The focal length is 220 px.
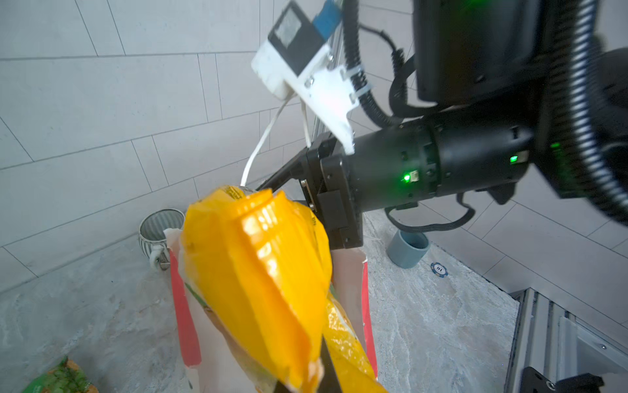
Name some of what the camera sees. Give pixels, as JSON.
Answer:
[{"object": "yellow-orange snack packet", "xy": [258, 272]}]

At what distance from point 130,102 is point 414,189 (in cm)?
50.3

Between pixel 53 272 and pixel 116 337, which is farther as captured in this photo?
pixel 53 272

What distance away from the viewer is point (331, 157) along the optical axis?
5.38 inches

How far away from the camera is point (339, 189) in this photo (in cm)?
14.2

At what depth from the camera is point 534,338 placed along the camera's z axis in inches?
18.09

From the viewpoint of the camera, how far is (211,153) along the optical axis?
57.8cm

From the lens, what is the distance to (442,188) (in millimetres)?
146

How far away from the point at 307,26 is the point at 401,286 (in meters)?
0.520

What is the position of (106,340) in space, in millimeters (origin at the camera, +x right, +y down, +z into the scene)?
(-329, 204, 364)

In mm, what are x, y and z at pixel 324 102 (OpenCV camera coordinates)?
(13, -65, 144)

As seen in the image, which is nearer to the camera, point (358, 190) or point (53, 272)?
point (358, 190)

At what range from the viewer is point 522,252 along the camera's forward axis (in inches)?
20.89

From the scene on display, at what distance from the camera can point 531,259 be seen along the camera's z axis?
52.5 cm

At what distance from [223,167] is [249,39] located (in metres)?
0.299

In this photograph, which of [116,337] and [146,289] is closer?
[116,337]

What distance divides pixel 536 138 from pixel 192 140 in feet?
1.891

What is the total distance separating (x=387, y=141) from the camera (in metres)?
0.150
